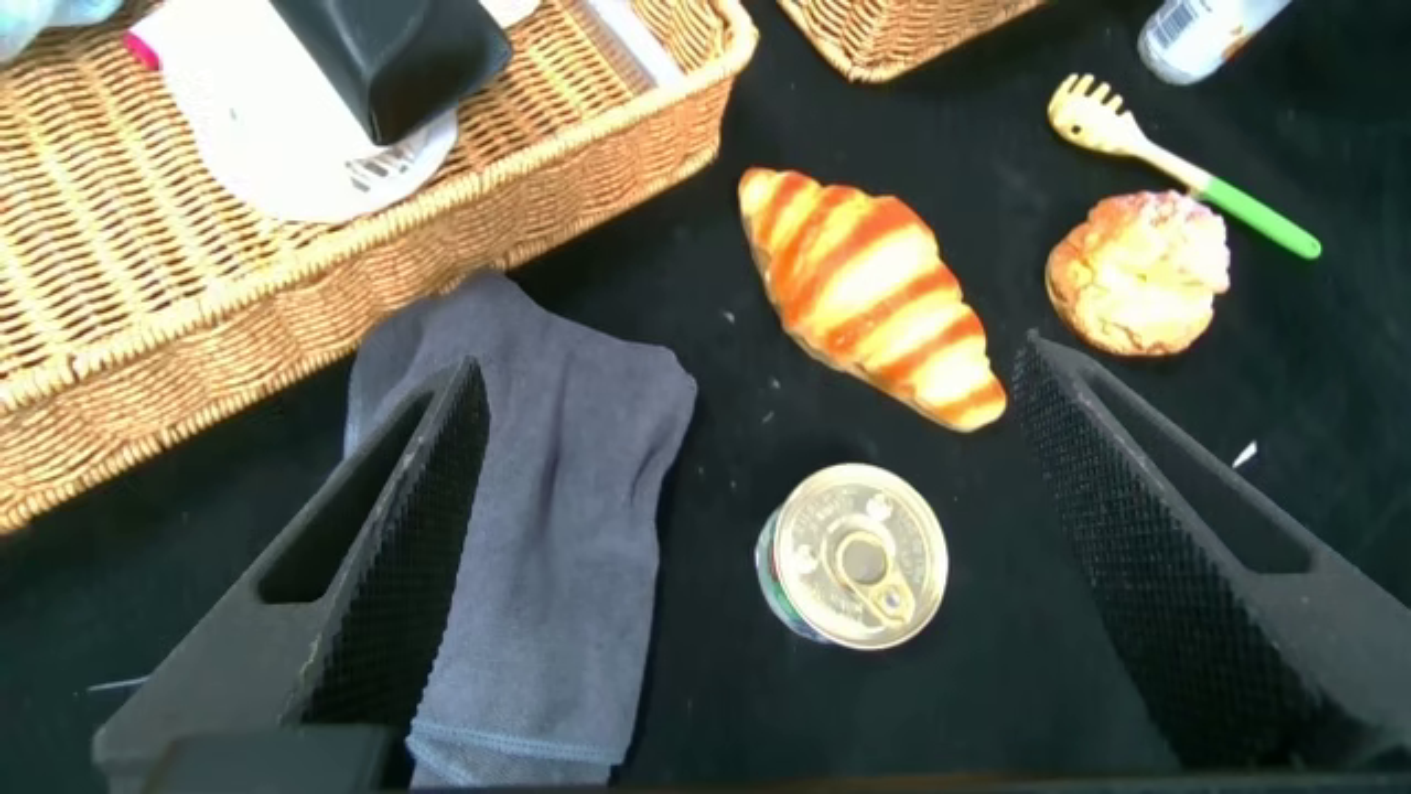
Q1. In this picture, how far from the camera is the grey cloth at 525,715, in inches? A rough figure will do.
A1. Roughly 9 inches.

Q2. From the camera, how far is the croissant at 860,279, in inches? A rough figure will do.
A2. Roughly 12 inches.

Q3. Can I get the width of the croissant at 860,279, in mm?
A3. Roughly 73 millimetres.

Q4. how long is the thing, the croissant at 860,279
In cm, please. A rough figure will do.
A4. Roughly 12 centimetres.

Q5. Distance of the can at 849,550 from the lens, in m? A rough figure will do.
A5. Roughly 0.26 metres.

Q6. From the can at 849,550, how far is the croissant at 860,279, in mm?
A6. Roughly 112 millimetres.

